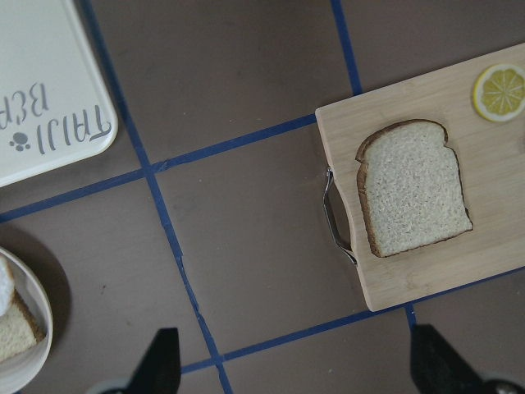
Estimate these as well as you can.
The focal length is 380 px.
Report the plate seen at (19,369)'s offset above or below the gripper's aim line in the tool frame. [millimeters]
170 mm down.

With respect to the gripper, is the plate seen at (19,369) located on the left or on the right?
left

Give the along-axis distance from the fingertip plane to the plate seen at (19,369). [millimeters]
255 mm forward.

